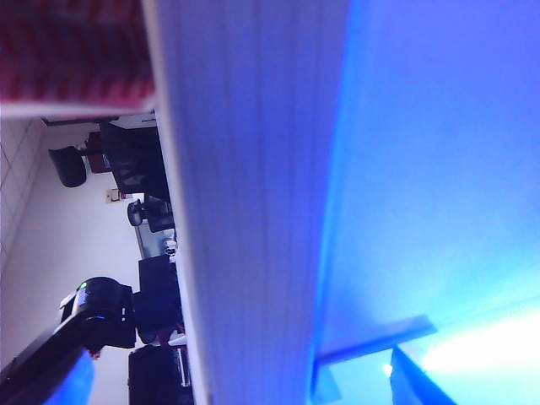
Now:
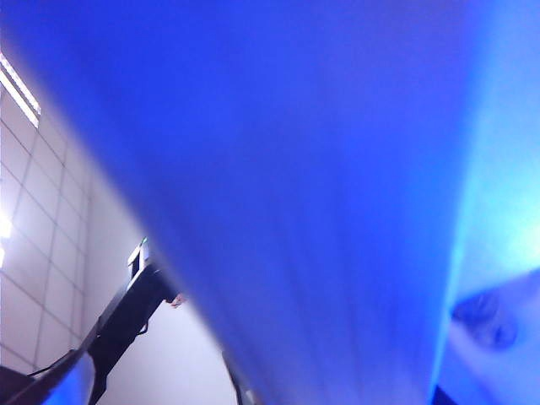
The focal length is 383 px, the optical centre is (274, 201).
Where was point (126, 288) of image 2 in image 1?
[52, 331]
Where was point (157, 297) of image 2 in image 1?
[81, 346]
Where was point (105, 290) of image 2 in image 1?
[8, 332]
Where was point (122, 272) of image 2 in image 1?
[33, 315]
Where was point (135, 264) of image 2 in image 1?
[67, 308]
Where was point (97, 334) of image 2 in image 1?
[8, 375]
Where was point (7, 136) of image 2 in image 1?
out of view
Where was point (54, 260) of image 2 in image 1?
out of view
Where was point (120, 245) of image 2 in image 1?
[38, 285]
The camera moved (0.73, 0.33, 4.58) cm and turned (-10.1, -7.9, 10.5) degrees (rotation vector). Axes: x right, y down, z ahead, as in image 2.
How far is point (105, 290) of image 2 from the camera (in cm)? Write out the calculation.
Match in image 1: (8, 332)
Lens distortion: small
With the camera's turn undone = (8, 332) rotated by (10.1, 7.9, -10.5) degrees = (109, 289)
Parallax in x = 109 - 105 = 4 px, too small to triangulate
Estimated depth ≈ 425.9 cm
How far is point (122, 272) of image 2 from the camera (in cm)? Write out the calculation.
Match in image 1: (33, 315)
Lens distortion: small
With the camera's turn undone = (33, 315) rotated by (10.1, 7.9, -10.5) degrees = (125, 272)
Parallax in x = 125 - 122 = 3 px, too small to triangulate
Estimated depth ≈ 442.9 cm
